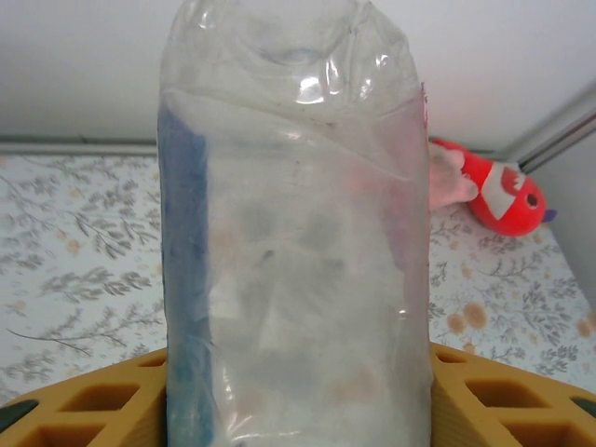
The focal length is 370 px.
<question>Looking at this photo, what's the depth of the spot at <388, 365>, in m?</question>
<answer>0.067m</answer>
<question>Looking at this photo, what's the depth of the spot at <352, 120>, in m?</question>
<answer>0.074m</answer>
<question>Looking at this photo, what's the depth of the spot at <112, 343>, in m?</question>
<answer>0.378m</answer>
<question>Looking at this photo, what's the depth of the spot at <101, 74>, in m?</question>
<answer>0.415m</answer>
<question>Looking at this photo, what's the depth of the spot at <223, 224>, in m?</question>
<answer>0.067m</answer>
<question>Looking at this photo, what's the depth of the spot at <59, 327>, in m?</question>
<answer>0.369m</answer>
